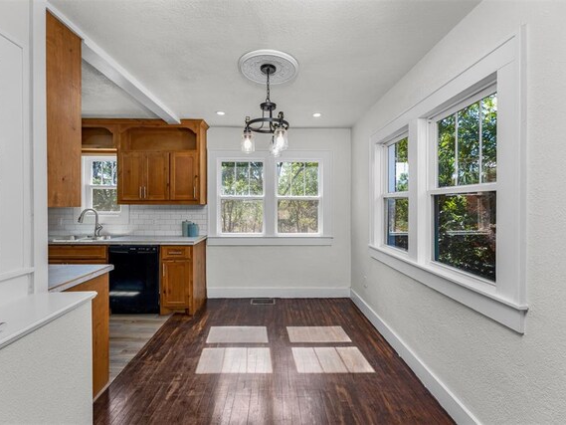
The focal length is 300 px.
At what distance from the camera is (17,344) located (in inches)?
42.0

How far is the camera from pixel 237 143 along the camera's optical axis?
4338mm

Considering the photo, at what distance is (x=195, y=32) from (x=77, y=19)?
27.7 inches

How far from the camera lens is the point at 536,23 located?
4.49ft

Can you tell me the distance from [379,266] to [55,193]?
2974 millimetres

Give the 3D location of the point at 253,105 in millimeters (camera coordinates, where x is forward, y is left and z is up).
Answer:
(3328, 338, 1206)

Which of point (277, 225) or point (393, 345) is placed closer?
point (393, 345)

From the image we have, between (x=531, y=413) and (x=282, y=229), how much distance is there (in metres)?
3.37

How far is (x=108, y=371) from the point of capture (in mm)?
2259

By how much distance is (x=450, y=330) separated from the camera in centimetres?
199

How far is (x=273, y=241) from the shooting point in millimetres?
4408

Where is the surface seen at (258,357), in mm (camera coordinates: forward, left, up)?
(2646, 224, -1296)

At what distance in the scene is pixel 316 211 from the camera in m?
4.54

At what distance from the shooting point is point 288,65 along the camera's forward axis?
7.66 feet

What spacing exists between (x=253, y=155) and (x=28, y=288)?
328 cm

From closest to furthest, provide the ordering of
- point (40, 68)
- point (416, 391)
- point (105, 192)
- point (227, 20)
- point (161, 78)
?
point (40, 68)
point (227, 20)
point (416, 391)
point (161, 78)
point (105, 192)

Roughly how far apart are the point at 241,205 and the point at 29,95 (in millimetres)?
3120

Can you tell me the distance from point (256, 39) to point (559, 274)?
6.83ft

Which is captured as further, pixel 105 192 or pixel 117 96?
pixel 105 192

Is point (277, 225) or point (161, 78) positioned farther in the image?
point (277, 225)

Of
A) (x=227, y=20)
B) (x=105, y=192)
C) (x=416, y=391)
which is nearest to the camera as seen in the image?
(x=227, y=20)

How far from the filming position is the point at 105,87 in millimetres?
2939

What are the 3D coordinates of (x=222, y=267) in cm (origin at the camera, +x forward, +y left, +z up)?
(438, 90, -81)
